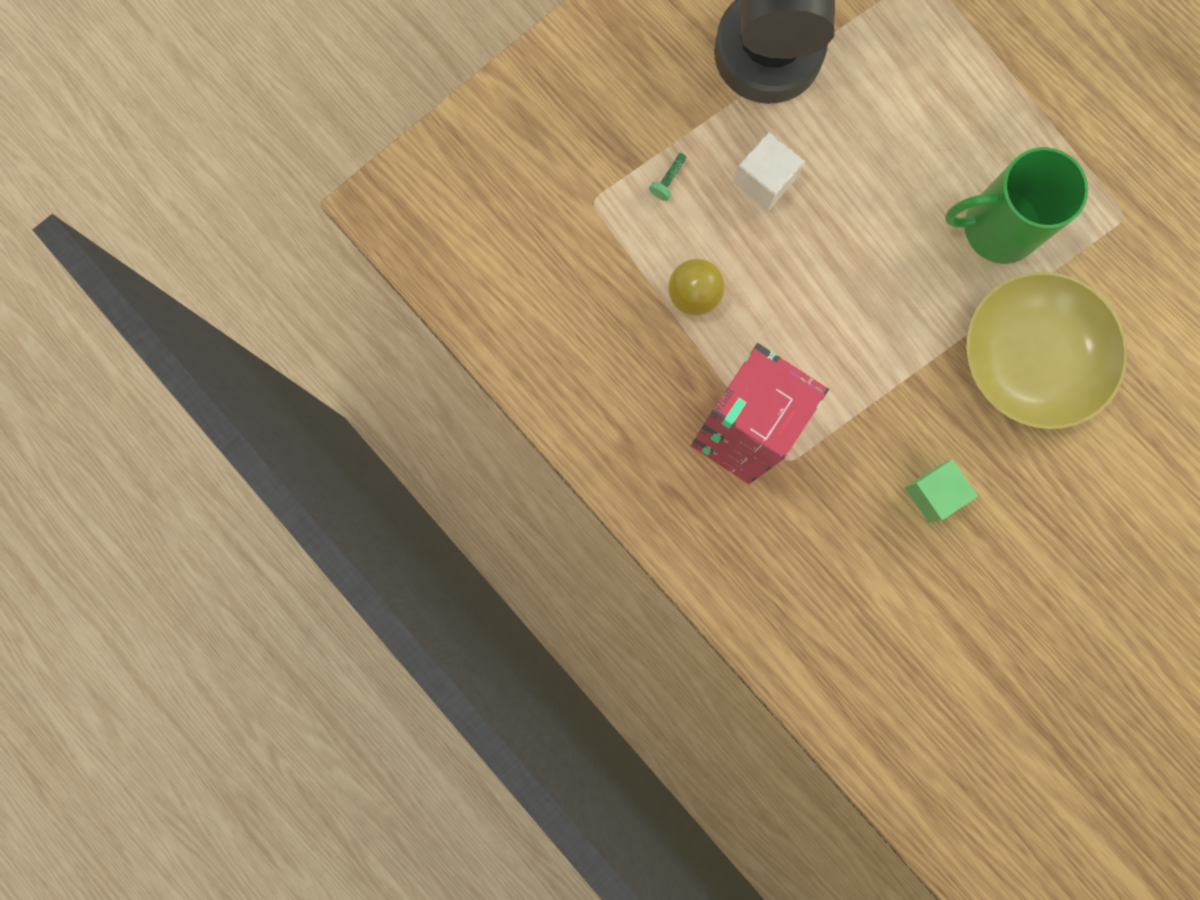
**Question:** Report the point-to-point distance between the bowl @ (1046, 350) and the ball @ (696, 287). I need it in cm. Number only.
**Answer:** 36.6

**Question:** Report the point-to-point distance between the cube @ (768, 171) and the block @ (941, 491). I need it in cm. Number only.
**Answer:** 35.7

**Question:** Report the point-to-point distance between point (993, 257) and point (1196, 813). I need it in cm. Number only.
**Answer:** 57.5

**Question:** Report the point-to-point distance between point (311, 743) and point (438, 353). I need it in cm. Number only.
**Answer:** 67.3

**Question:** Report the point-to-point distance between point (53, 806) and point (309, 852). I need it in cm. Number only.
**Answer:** 41.9

